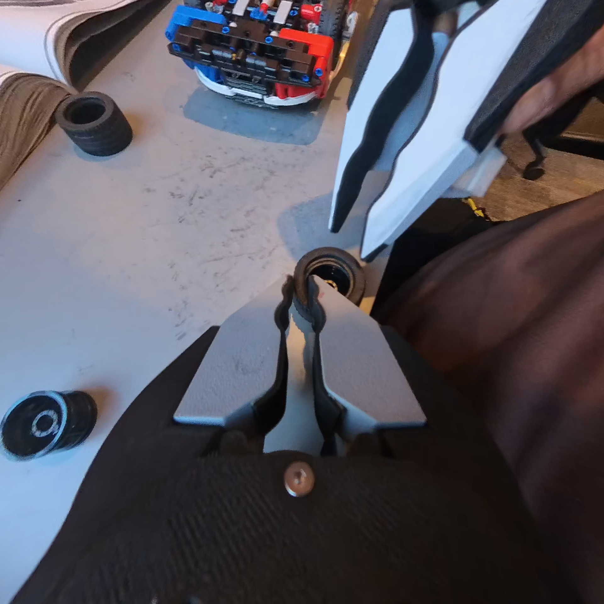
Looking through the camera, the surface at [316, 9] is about 18.5 cm away.
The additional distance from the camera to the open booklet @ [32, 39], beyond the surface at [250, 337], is 11.0 cm.
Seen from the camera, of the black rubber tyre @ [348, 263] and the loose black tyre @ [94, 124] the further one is the loose black tyre.
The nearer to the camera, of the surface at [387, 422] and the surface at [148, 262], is the surface at [387, 422].
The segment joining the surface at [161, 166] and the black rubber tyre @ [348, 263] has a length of 17.1 cm.
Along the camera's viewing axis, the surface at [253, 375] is 7.6 cm out.
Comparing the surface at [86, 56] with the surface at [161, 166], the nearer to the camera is the surface at [161, 166].
